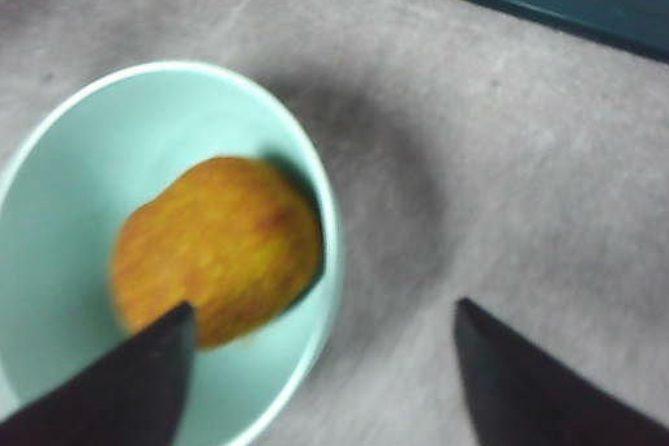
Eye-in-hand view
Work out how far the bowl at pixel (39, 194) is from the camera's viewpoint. Approximately 19.5 cm
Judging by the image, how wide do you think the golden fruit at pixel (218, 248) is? Approximately 7.0 cm
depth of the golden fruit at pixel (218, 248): Approximately 17.6 cm
